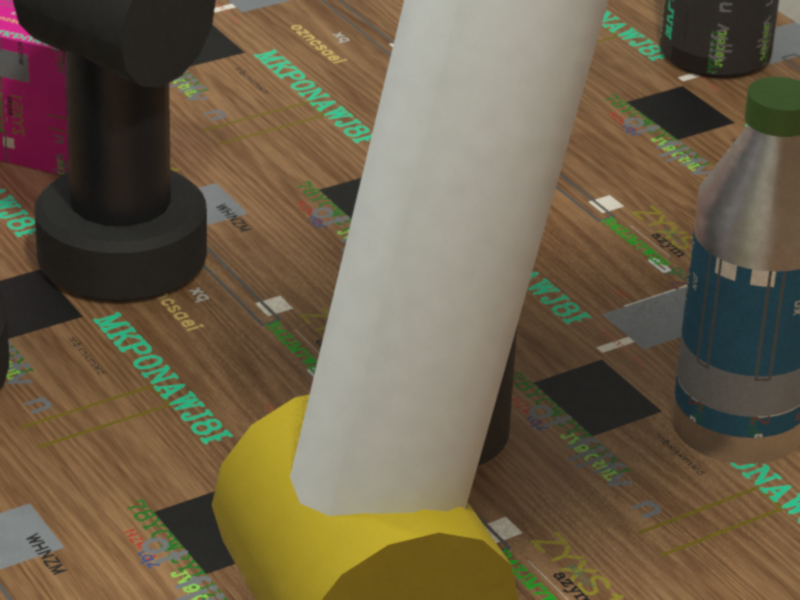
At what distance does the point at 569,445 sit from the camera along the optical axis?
1.171 m

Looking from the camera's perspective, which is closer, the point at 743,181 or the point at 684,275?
the point at 743,181

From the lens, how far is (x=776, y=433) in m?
1.158

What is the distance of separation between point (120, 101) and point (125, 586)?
0.837 ft

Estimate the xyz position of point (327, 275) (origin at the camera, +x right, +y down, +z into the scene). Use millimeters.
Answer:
(-37, -12, 1284)

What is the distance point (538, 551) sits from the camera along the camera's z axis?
1.106 metres

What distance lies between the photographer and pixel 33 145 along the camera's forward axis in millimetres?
1352

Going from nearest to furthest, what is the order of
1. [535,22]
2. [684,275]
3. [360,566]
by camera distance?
[535,22], [360,566], [684,275]

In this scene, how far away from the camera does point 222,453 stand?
3.796ft

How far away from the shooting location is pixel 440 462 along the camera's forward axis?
868 mm

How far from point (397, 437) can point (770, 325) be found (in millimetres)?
313

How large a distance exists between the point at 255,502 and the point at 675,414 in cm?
32.8

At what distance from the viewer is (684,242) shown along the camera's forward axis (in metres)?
1.322

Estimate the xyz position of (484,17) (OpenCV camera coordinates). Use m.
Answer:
(0.026, -0.087, 0.785)

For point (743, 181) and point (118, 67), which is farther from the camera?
point (118, 67)

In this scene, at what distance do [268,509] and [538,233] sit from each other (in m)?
0.147

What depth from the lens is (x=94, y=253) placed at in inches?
48.75
